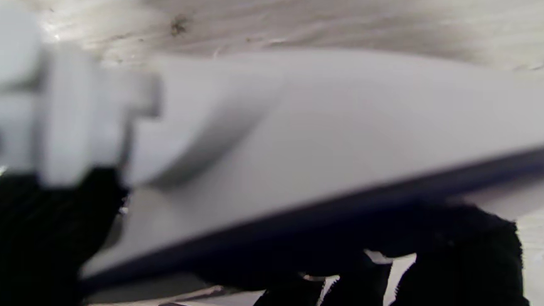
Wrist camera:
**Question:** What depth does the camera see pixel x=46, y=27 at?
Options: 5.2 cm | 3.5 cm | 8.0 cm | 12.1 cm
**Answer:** 12.1 cm

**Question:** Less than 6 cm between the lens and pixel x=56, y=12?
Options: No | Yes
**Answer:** No

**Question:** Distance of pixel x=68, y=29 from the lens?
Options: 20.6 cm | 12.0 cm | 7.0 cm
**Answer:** 12.0 cm

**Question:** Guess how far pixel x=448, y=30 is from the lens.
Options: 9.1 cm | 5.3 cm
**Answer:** 9.1 cm

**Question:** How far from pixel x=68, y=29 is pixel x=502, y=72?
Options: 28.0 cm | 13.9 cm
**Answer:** 13.9 cm

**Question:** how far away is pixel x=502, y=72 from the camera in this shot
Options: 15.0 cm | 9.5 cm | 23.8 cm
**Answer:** 9.5 cm

